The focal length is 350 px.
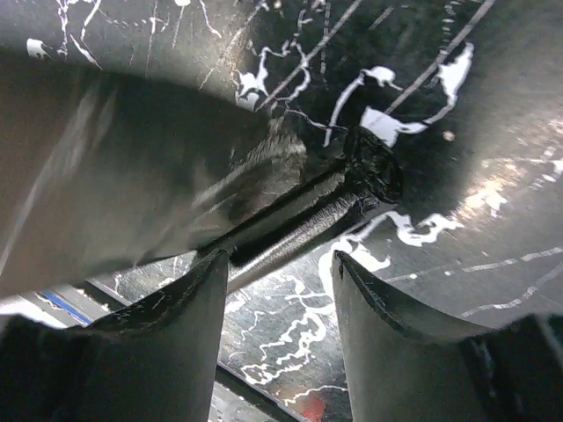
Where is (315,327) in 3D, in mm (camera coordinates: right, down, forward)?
(18, 67, 205)

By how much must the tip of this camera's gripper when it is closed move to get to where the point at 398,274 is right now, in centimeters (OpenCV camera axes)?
(5.2, 0.7, 0.3)

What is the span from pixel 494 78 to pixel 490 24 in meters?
0.014

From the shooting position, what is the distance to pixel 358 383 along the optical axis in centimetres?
10.1

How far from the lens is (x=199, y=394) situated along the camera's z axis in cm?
9.8

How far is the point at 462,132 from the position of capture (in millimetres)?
106

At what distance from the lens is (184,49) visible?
0.414 feet

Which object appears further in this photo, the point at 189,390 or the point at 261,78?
the point at 261,78

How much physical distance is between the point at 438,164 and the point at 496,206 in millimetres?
24

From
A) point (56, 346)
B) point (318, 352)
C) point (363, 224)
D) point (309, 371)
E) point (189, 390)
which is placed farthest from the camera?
point (309, 371)

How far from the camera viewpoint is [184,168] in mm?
162

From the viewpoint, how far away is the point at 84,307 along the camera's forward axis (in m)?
0.349

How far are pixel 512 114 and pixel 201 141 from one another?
0.373ft

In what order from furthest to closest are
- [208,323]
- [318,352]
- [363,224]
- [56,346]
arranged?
1. [318,352]
2. [363,224]
3. [208,323]
4. [56,346]

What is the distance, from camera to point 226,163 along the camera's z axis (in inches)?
5.92

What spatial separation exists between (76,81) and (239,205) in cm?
9.5

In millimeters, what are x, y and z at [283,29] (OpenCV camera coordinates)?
(0, -58, 108)

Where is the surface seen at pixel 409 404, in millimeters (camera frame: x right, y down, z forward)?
(24, 37, 66)

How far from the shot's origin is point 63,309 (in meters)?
0.372

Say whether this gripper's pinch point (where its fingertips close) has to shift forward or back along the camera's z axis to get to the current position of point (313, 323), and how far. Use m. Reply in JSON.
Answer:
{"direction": "forward", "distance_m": 0.054}

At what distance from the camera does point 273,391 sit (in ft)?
0.960

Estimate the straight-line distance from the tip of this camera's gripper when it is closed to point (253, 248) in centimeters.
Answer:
1.3

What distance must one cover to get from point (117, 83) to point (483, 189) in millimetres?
151

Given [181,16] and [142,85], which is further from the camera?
[142,85]

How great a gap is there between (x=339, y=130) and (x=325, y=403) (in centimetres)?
22.7

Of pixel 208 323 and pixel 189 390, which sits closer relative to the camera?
pixel 189 390

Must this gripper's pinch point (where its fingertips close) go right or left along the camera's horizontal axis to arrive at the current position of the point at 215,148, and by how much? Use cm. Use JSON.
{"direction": "left", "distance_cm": 2.8}
